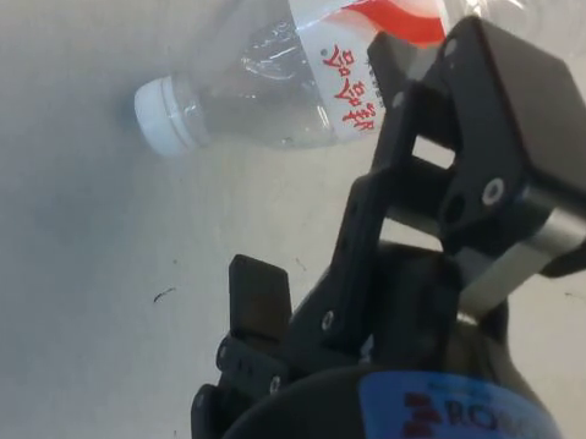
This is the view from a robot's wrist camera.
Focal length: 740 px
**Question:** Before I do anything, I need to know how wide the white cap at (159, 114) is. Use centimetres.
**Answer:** Approximately 1.9 cm

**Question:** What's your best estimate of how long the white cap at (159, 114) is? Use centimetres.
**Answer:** Approximately 3.1 cm

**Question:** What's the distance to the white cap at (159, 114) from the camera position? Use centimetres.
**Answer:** Approximately 29.2 cm

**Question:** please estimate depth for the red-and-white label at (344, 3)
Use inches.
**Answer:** Approximately 10.1 in

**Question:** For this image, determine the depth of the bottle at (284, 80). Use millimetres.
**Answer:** Approximately 270 mm

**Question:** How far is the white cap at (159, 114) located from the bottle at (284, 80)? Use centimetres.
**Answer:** Approximately 5.3 cm

